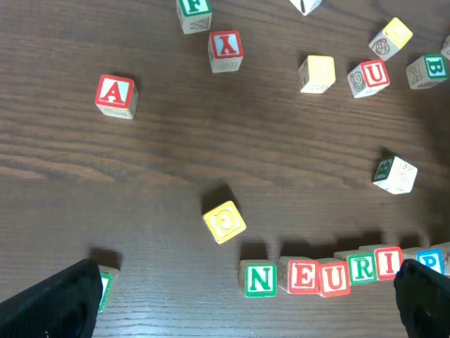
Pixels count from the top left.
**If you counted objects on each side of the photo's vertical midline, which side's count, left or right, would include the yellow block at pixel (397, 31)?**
right

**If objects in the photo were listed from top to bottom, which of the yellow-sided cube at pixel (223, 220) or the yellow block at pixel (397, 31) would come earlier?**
the yellow block

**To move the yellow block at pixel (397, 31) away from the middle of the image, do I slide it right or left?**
right

